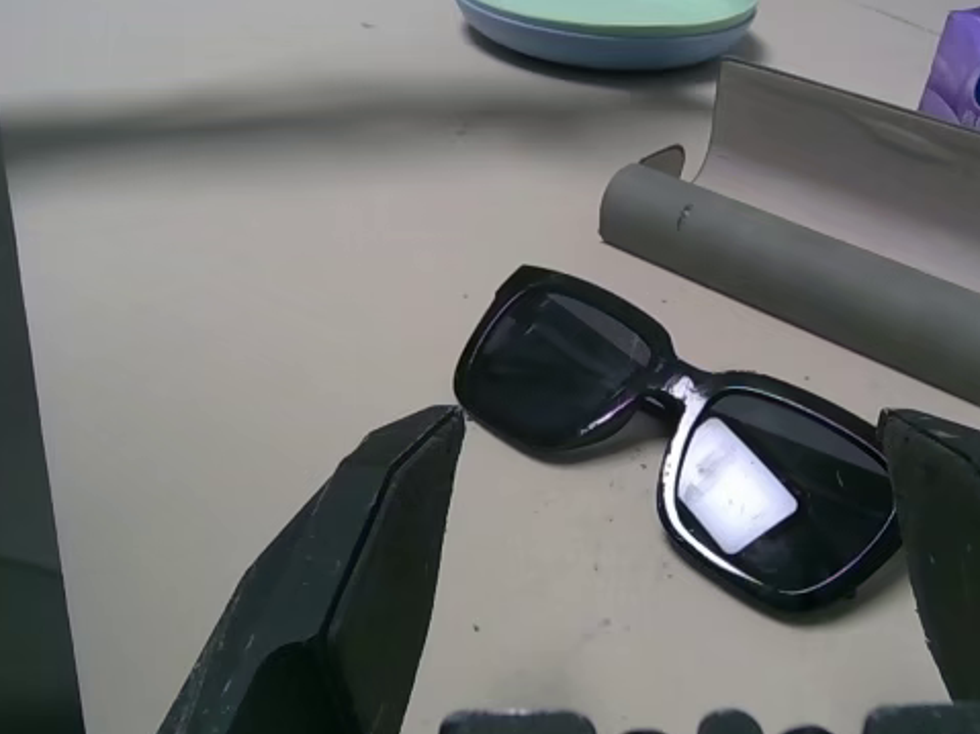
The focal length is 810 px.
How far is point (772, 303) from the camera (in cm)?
26.9
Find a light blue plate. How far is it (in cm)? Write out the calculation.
Position in the image: (549, 43)
Endpoints: (468, 24), (731, 46)
Apparent span = √((731 − 468)² + (46 − 24)²) = 264 px
Actual span ≈ 15.2 cm
Depth = focal length × actual span ÷ apparent span = 810 × 15.2 ÷ 264 = 46.6 cm
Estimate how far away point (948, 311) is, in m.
0.244
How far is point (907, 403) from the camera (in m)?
0.242
